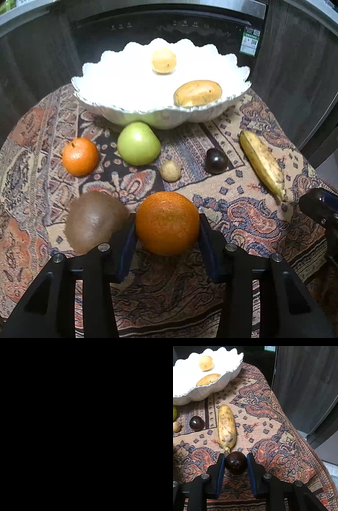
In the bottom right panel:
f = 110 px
how much further back is the surface at (312, 402) compared to the surface at (274, 488)
Use millimetres. No need to be exact.
402 millimeters
I'd like the distance from the camera to the dark round fruit at (236, 462). Use millimetres. No need to be exact.
103 millimeters
How far is it from the surface at (259, 429) over to the dark round fruit at (236, 462)? Use millimetres. No need to be exact.
100 millimeters
How much farther away does the surface at (191, 379) sit than the surface at (230, 491)? Use millimetres. No need to be exact.
141 millimeters
From where this photo was taken, how far away is the banana at (226, 427)? Use millimetres. No need to be exact.
164 millimeters
